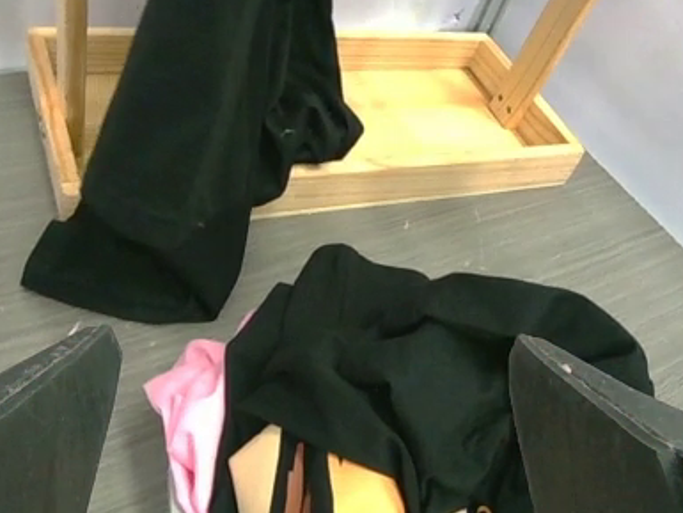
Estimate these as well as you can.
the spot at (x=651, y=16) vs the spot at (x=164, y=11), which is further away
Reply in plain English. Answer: In terms of distance to the camera, between the spot at (x=651, y=16) and the spot at (x=164, y=11) the larger belongs to the spot at (x=651, y=16).
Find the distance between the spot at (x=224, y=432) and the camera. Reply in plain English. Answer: The camera's distance to the spot at (x=224, y=432) comes out to 37 centimetres.
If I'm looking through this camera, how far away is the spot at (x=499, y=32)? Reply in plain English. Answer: The spot at (x=499, y=32) has a depth from the camera of 106 centimetres.
